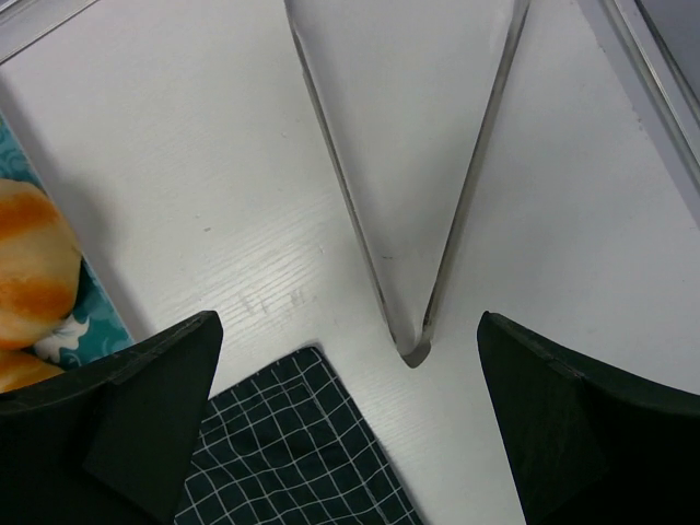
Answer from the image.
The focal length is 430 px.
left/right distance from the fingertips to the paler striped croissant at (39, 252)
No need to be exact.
That's 174mm to the left.

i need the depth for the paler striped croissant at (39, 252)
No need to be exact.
242mm.

